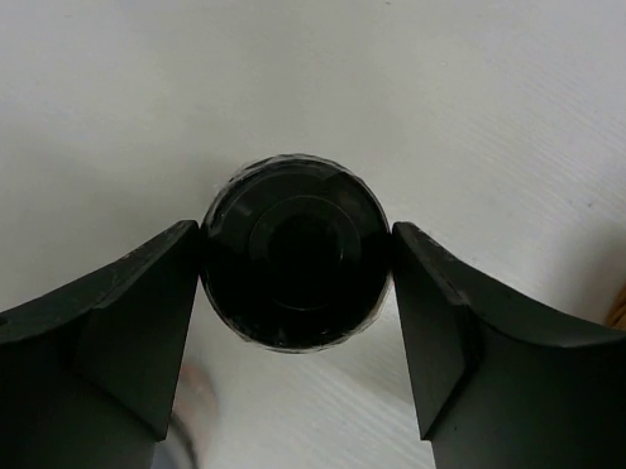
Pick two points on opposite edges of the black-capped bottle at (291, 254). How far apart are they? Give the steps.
Physical size ≈ 5.1 cm
Edges: (205, 254), (386, 254)
Size in the image = 386 − 205 = 181 px
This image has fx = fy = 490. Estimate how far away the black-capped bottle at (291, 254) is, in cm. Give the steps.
Depth = focal length × physical size / size in the image = 490 × 5.1 / 181 = 13.8 cm
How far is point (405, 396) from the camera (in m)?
0.25
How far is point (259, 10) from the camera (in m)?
0.27
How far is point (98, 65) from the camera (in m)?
0.26
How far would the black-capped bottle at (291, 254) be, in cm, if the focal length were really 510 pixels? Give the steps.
Depth = focal length × physical size / size in the image = 510 × 5.1 / 181 = 14.4 cm
